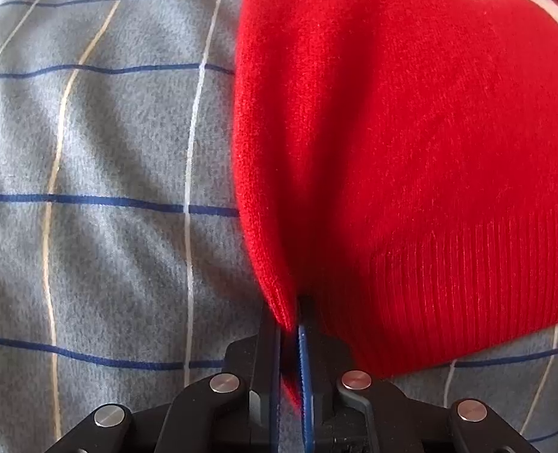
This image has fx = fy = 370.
Q: Point to the blue-grey checked bed cover.
A: (17,127)
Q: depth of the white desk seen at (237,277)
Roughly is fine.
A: I'd need a view that shows the white desk, and this one doesn't.
Q: Tell me how far into the scene pixel (516,314) sits, measured from the camera. Roughly is fine.
A: 4 in.
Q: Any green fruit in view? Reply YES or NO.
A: NO
